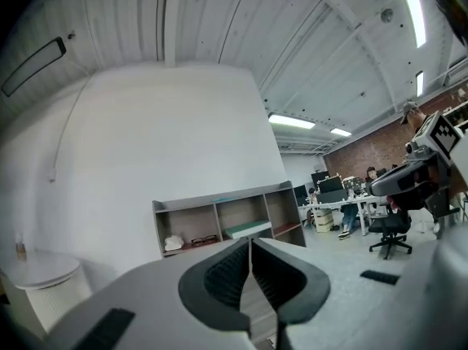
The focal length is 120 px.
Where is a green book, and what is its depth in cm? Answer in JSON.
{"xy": [247, 229], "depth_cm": 62.7}
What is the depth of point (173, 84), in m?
0.837
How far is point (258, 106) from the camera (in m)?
1.128
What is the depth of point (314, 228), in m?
3.108
